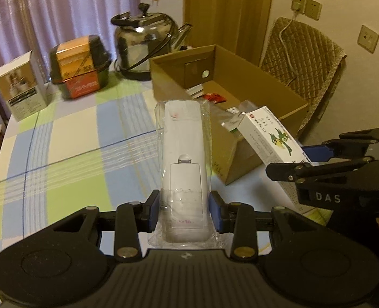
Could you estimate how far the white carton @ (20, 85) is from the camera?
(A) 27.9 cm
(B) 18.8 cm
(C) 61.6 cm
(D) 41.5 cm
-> D
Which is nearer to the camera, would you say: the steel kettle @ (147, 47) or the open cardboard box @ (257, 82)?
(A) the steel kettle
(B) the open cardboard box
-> B
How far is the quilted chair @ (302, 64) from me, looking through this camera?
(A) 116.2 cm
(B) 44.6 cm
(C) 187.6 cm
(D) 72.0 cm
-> D
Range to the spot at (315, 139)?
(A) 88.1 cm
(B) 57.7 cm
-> A
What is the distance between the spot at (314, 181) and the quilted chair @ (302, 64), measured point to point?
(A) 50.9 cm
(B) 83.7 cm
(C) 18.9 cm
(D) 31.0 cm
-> B
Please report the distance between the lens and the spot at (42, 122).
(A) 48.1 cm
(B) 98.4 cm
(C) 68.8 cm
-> A
